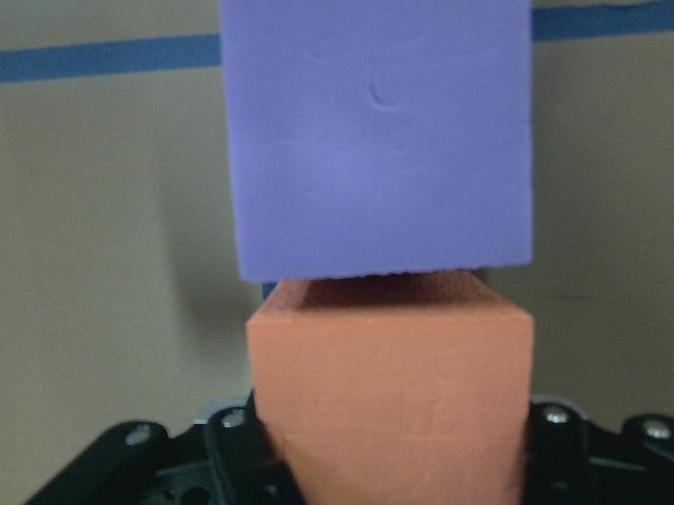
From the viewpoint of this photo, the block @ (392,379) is 101 mm away.
